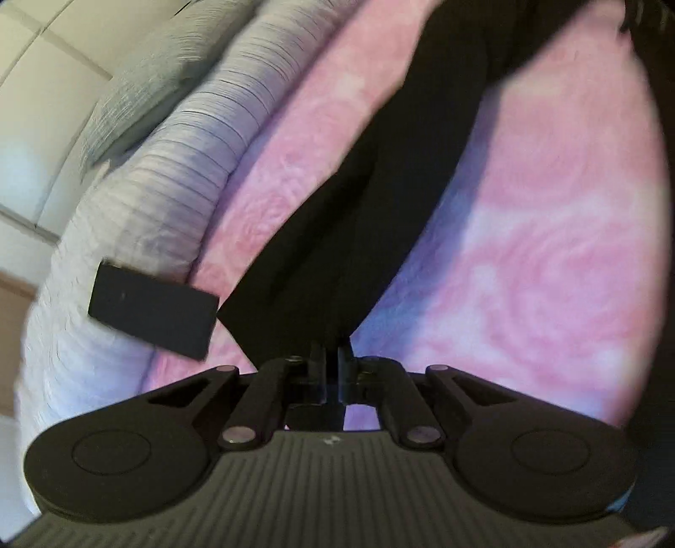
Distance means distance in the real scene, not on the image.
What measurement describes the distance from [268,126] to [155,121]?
0.153 m

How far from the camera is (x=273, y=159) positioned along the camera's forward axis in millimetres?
313

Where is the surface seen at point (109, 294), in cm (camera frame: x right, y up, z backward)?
(-24.0, -1.8, -25.8)

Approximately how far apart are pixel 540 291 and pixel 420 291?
80 mm

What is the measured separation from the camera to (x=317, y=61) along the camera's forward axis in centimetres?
35.6

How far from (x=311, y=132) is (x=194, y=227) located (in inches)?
6.31

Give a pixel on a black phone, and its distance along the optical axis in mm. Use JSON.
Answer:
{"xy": [154, 314], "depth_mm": 269}

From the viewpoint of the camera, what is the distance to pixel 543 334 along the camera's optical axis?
15.8 centimetres

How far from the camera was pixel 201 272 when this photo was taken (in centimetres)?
30.7

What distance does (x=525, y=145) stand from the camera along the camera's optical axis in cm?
19.7

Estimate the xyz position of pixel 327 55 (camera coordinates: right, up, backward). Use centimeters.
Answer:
(-2.1, 30.5, -35.2)

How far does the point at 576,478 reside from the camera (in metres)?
0.038

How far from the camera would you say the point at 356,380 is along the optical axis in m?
0.101

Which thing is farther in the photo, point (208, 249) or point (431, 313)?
point (208, 249)

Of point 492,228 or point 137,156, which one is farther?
point 137,156

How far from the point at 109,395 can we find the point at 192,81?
38.6cm

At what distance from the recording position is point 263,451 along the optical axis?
0.182 feet

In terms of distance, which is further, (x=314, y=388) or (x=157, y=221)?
(x=157, y=221)

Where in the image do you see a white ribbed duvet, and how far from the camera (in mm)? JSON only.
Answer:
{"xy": [139, 219], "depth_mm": 272}
